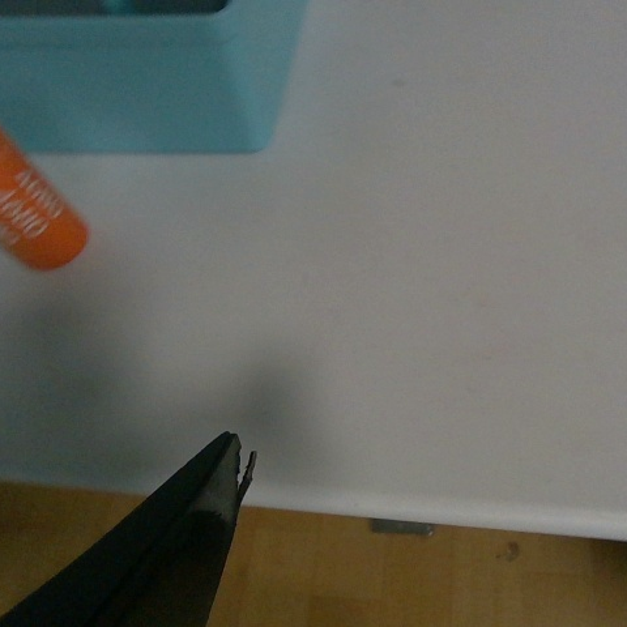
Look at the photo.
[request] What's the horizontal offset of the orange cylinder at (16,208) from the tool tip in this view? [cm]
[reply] The lateral shift required before the jaws line up with the orange cylinder at (16,208) is 21.4 cm to the left.
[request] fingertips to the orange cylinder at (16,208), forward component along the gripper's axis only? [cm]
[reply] Measured along the approach axis, the fingertips are short of the orange cylinder at (16,208) by 20.1 cm.
